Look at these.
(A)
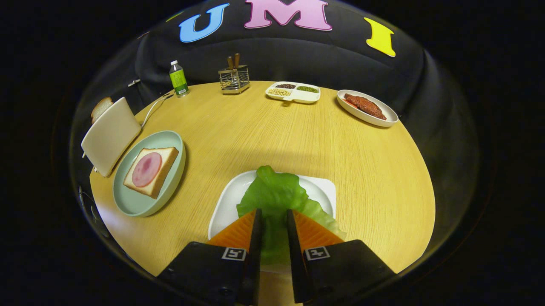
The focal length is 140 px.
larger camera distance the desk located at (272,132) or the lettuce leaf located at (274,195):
The desk.
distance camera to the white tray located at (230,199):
6.5 in.
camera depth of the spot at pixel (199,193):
6.9 in.
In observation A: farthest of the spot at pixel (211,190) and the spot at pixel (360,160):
The spot at pixel (360,160).
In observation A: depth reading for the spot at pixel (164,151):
7.4 in.
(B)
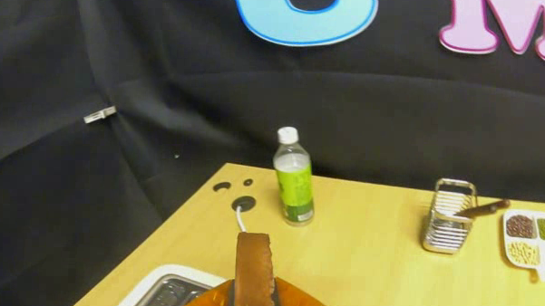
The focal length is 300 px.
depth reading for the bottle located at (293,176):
20.2 in.
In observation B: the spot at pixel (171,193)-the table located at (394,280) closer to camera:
The table located at (394,280).
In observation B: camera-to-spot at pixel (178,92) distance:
31.0 in.
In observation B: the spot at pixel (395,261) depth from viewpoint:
17.6 in.
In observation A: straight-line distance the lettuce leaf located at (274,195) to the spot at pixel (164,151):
8.3 in.
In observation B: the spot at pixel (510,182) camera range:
21.1 in.
